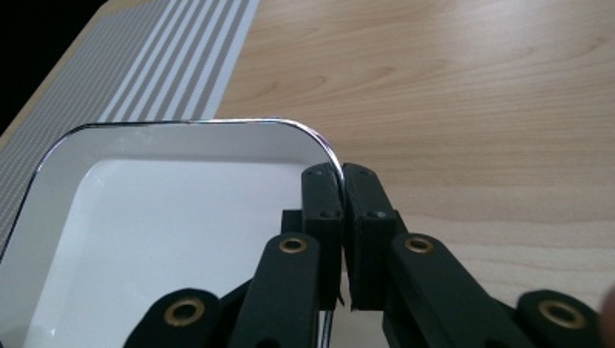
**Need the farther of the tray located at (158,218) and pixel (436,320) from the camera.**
the tray located at (158,218)

